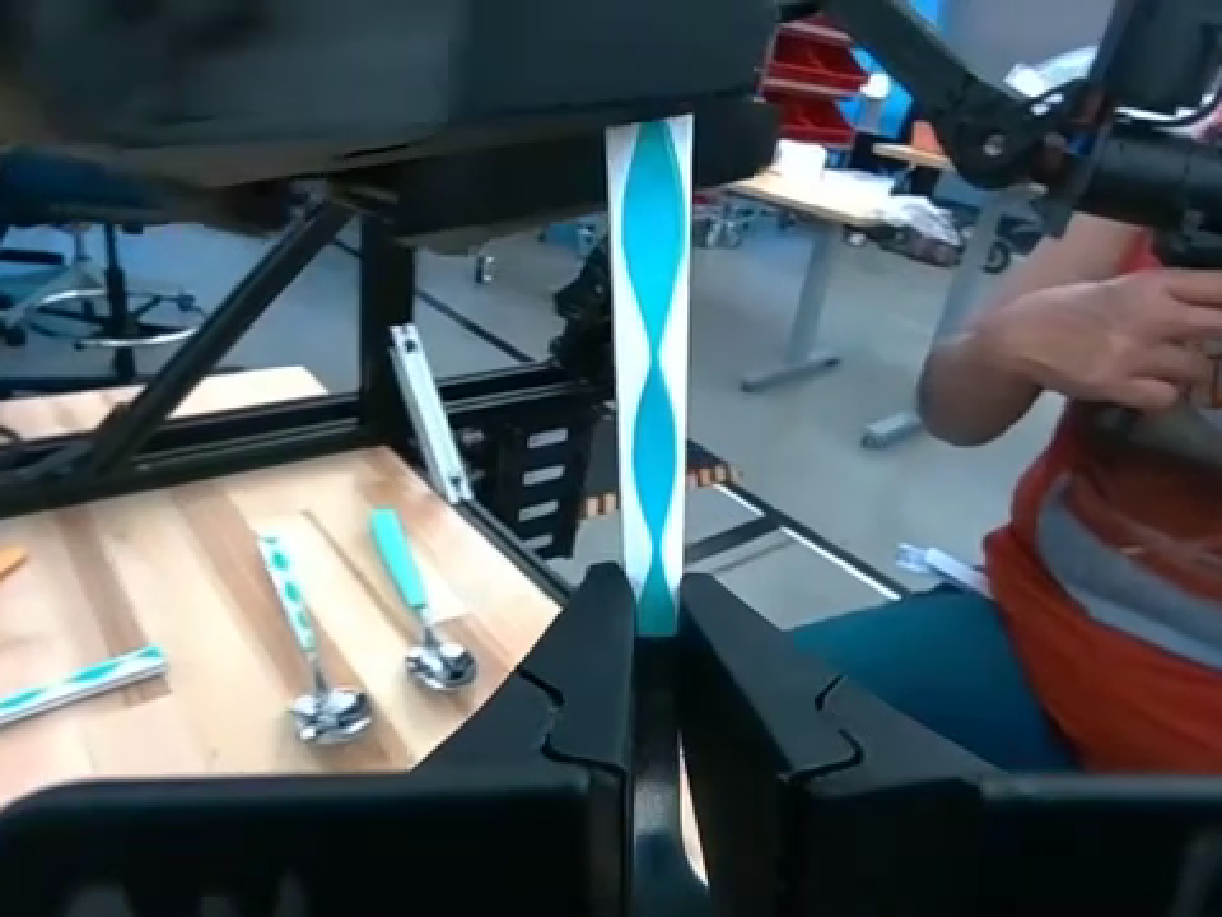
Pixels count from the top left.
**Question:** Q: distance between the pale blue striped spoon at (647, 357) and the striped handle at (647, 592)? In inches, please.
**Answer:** 1.1 inches

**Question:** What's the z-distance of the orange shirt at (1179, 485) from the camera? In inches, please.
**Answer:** 22.6 inches

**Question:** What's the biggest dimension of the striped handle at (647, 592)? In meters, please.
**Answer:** 0.059 meters

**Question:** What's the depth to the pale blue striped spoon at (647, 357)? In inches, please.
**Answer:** 3.8 inches

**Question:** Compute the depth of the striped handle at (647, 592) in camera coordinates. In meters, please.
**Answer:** 0.098 meters

